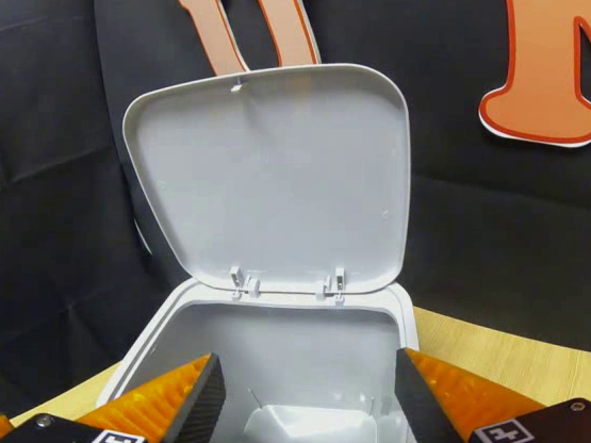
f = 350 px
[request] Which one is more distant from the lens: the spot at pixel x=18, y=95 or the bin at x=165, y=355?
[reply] the spot at pixel x=18, y=95
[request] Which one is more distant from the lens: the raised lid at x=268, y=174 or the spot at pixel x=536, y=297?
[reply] the spot at pixel x=536, y=297
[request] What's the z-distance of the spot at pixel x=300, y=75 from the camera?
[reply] about 0.173 m
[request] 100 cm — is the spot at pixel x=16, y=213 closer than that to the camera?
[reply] yes
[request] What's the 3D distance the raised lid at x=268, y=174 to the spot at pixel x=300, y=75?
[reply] about 0.077 m
